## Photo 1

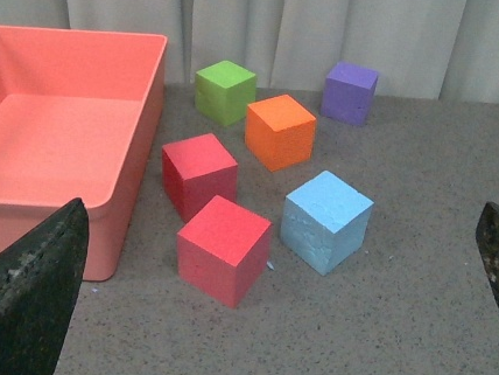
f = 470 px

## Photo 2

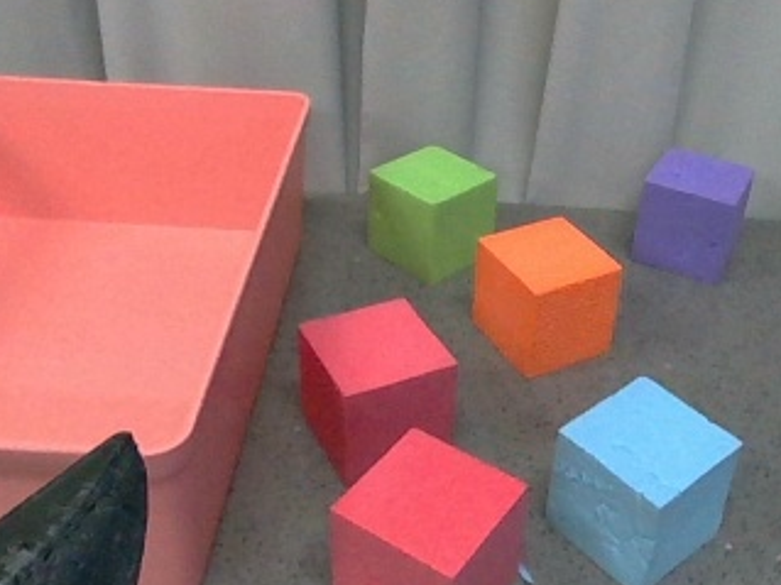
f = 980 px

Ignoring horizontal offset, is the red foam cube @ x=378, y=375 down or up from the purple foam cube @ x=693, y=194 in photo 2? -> down
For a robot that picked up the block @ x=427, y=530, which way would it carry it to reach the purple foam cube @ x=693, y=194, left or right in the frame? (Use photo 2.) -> right
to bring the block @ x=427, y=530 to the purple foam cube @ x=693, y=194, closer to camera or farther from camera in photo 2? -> farther
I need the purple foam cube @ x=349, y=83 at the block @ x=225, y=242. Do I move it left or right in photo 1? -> left
